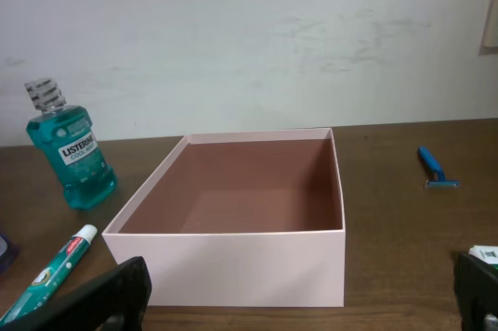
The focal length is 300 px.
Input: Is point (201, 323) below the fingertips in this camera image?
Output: Yes.
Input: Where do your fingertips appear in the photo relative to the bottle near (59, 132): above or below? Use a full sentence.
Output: The fingertips appear below the bottle near (59, 132) in the photo.
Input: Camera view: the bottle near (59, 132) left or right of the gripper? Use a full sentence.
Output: In the photo, the bottle near (59, 132) is found to the left of the gripper.
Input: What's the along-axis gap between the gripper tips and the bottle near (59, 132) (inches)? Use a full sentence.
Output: Along the tool axis, the bottle near (59, 132) sits beyond the tool tip by 11 inches.
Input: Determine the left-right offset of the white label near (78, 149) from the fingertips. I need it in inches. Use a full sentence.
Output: To line the gripper up with the white label near (78, 149), it needs to move 11 inches left.
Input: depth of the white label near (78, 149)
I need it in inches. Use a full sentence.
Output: The distance between the camera and the white label near (78, 149) comes out to 16 inches.
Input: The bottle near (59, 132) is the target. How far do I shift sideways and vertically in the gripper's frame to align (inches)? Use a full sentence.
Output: The sideways and vertical offset from the gripper's axis to the bottle near (59, 132) is 12 inches left and 2 inches down.
